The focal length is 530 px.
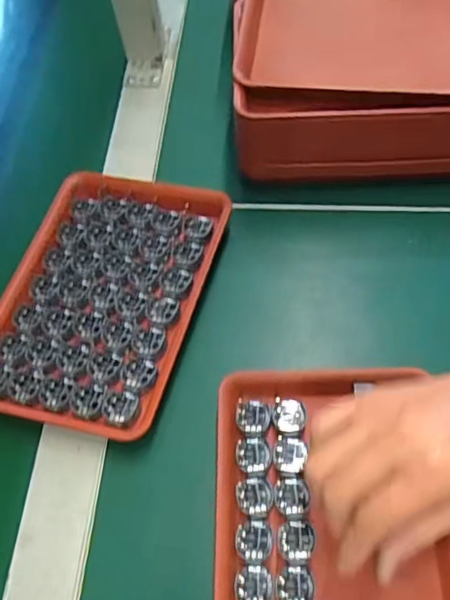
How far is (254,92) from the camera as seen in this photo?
47.9 cm

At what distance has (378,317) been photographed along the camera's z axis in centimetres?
44.7

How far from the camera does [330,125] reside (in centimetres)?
46.1

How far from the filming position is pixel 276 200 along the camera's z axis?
1.671 ft

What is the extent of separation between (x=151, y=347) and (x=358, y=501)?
0.214 m

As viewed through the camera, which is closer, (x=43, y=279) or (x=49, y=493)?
(x=49, y=493)

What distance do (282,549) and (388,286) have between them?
0.804 ft

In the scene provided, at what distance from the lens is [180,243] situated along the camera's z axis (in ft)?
1.548

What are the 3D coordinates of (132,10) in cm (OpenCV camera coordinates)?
(-8.9, -27.3, 60.1)

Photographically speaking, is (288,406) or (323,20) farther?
(323,20)

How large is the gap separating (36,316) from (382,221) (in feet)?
1.016

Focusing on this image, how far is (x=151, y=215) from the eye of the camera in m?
0.495

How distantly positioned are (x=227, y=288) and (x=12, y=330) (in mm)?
177

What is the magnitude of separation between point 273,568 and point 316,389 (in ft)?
0.437

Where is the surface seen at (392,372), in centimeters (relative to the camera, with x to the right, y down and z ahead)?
(12.2, 5.4, 37.4)

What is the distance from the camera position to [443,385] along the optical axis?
0.951ft

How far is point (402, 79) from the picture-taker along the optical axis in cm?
55.9

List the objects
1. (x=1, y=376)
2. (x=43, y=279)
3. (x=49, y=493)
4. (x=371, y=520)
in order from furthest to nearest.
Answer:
(x=43, y=279) → (x=1, y=376) → (x=49, y=493) → (x=371, y=520)

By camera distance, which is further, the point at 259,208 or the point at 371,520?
the point at 259,208

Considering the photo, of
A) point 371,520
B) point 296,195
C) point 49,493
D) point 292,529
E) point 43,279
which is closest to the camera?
point 371,520

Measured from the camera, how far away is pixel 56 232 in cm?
49.1

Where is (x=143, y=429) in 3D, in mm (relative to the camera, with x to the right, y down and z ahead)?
(-58, 94, 367)

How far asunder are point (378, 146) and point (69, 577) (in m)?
0.413
